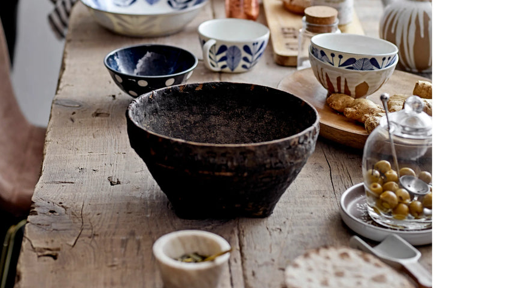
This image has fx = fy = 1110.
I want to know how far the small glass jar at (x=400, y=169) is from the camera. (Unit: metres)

1.282 metres

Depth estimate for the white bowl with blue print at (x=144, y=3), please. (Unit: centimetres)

188.8 centimetres

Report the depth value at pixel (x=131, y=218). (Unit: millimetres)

1301 millimetres

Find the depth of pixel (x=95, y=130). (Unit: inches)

57.7 inches

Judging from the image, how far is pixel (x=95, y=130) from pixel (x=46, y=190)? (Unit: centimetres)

14.8 centimetres

